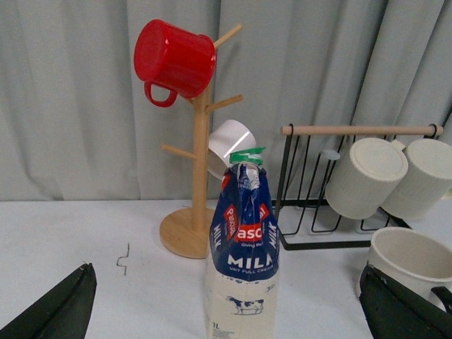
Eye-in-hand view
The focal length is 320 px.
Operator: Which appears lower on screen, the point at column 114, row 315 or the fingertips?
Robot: In the picture, the point at column 114, row 315 appears lower than the fingertips.
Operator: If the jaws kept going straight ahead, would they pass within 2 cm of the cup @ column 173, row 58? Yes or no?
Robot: no
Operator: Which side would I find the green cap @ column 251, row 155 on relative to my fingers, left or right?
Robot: I'm going with right.
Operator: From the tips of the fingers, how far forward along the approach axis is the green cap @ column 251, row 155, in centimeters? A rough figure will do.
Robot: It's 20 cm.
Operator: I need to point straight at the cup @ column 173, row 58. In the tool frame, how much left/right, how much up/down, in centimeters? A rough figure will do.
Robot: To center the cup @ column 173, row 58 on the tool axis, the gripper moves 3 cm left and 3 cm up.
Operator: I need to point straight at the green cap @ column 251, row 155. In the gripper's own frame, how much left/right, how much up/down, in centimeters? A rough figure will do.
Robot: The gripper should go 4 cm right and 4 cm down.
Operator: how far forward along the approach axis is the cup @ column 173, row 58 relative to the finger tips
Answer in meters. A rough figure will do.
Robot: That'd be 0.29 m.
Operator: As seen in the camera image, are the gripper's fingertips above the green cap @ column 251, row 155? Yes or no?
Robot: No.
